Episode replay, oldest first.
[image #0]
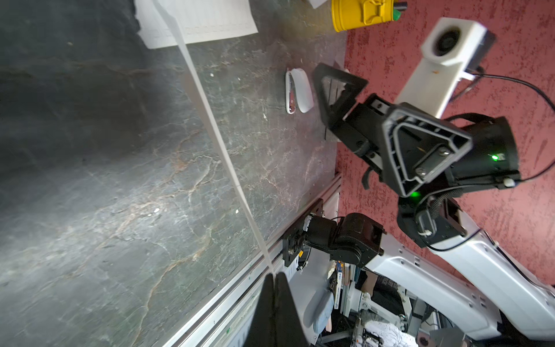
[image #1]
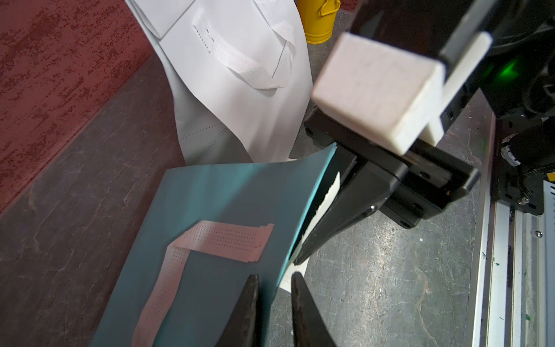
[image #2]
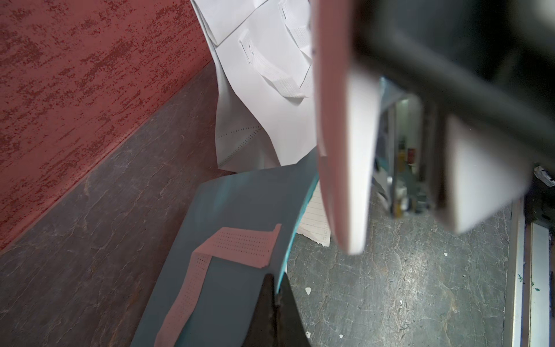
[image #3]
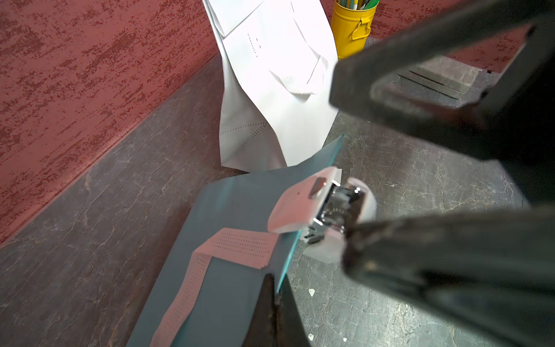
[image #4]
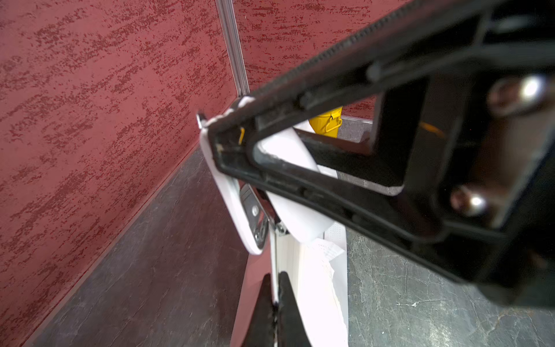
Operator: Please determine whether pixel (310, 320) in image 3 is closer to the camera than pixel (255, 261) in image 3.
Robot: No
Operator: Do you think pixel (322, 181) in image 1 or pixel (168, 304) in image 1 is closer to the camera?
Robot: Pixel (322, 181) in image 1
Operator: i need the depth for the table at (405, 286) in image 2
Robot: 28.1cm
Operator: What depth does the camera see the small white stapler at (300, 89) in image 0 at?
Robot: 29.4cm
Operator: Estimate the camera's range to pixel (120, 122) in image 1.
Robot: 38.5cm
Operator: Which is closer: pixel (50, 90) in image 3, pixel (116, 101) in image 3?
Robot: Pixel (50, 90) in image 3
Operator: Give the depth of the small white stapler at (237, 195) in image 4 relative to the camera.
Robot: 7.3cm
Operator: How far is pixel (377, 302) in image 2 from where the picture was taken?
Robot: 27.4cm
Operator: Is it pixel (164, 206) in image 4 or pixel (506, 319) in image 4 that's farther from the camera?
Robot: Pixel (164, 206) in image 4
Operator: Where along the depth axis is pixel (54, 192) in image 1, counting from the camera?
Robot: 33.5cm
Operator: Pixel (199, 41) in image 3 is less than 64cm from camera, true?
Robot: Yes
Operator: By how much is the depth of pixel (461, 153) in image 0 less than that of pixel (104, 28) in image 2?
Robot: 19.0cm
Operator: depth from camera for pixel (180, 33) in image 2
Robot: 46.6cm
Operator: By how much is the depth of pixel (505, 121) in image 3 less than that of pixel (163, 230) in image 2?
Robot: 26.7cm
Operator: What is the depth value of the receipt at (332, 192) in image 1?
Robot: 12.7cm
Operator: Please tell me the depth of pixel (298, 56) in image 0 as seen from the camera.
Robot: 32.6cm
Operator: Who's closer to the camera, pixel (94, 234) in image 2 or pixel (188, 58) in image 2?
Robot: Pixel (94, 234) in image 2
